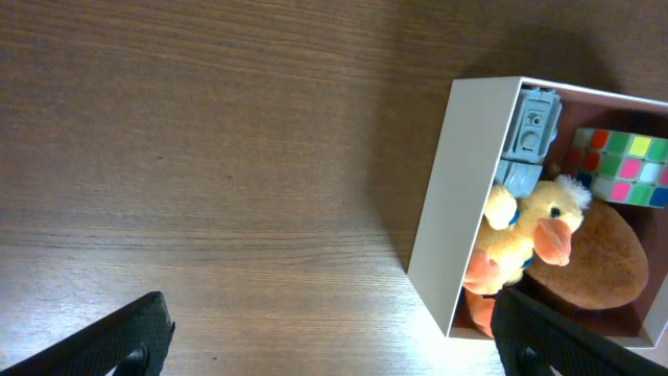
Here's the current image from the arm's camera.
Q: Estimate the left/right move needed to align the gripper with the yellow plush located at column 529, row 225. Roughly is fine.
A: From here, 15 cm to the right.
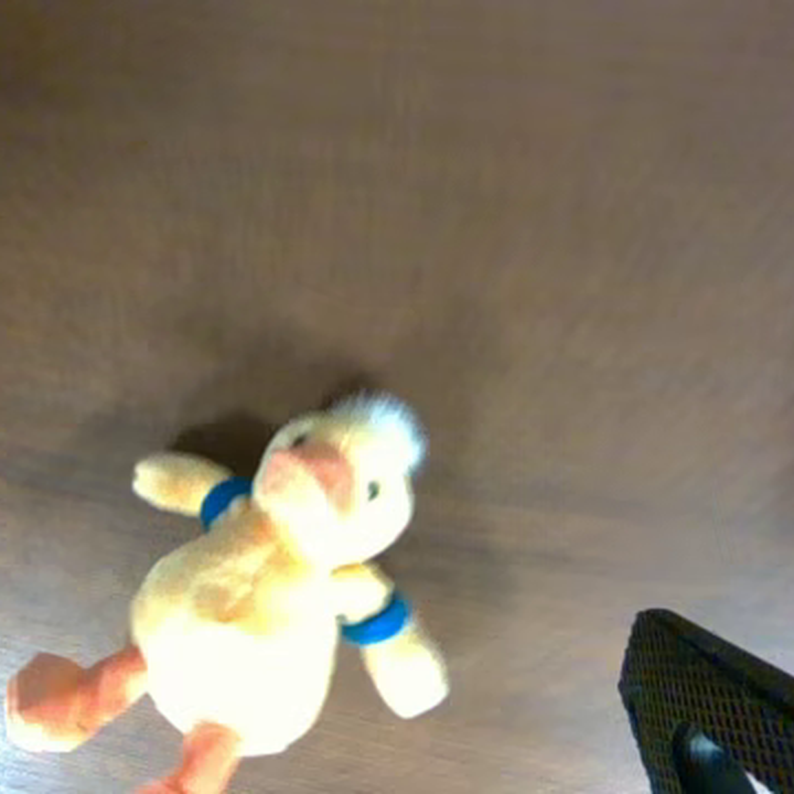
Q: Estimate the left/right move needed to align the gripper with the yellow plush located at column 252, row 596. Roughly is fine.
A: From here, 1 cm to the left.
